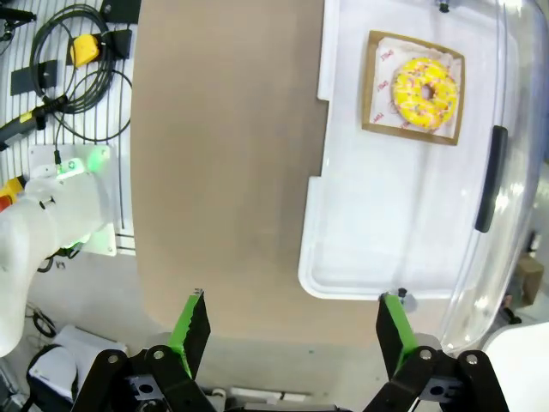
Does the spot at pixel (23, 221) or the spot at pixel (67, 75) sit farther from the camera? the spot at pixel (67, 75)
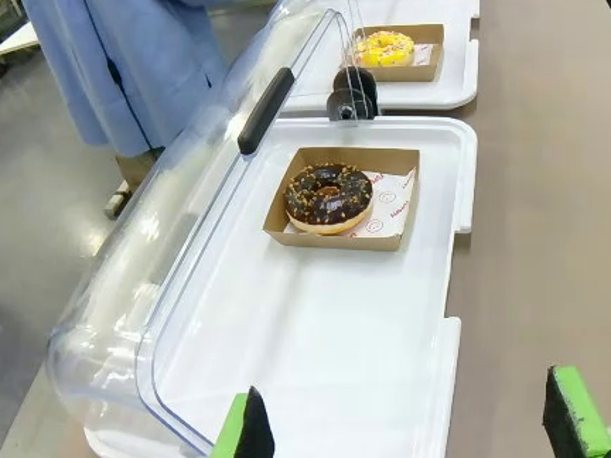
Does the chocolate donut @ (327, 197) or the spot at pixel (4, 103) sit farther from the camera? the spot at pixel (4, 103)
